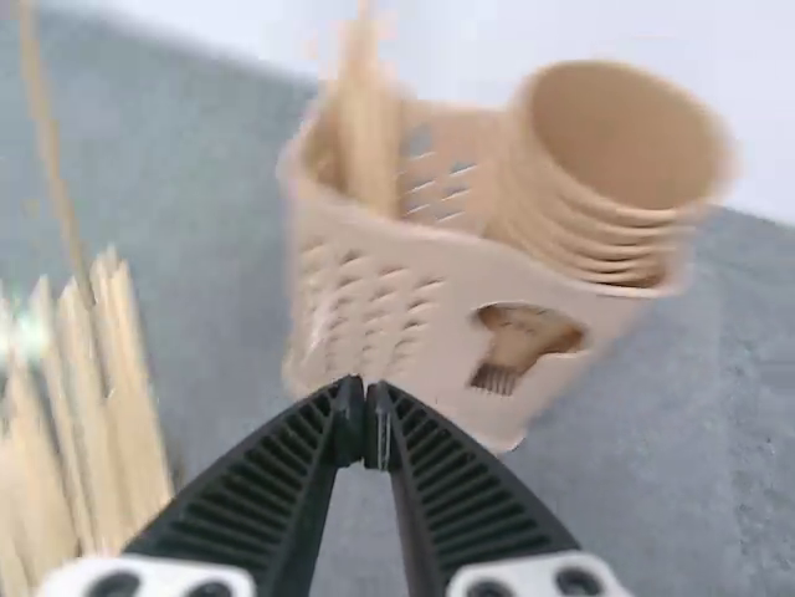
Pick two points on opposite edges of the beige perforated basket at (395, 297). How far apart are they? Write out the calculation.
Physical span ≈ 13.3 cm
Edges: (289, 225), (633, 318)
Apparent span = √((633 − 289)² + (318 − 225)²) = 356 px
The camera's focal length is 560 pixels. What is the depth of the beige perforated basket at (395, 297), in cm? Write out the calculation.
Depth = focal length × physical span / apparent span = 560 × 13.3 / 356 = 20.9 cm
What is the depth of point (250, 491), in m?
0.092
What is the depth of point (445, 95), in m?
0.470
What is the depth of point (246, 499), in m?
0.091
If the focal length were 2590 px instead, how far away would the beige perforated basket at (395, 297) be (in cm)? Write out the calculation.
Depth = focal length × physical span / apparent span = 2590 × 13.3 / 356 = 96.8 cm
